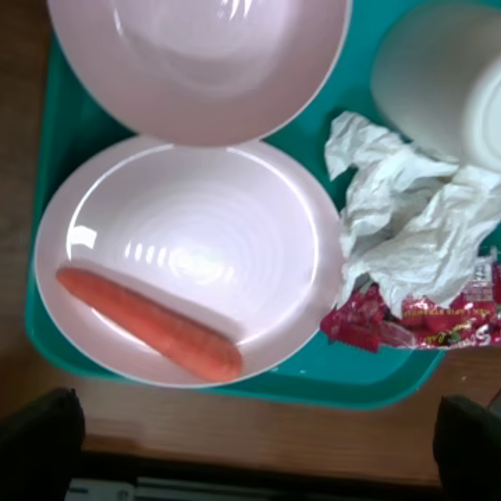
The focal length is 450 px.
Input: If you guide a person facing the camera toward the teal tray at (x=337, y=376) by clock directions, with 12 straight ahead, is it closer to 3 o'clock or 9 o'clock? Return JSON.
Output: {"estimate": "9 o'clock"}
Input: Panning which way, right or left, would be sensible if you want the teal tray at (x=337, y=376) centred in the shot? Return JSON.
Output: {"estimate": "right"}
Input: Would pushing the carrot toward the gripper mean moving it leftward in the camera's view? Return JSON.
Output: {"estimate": "no"}
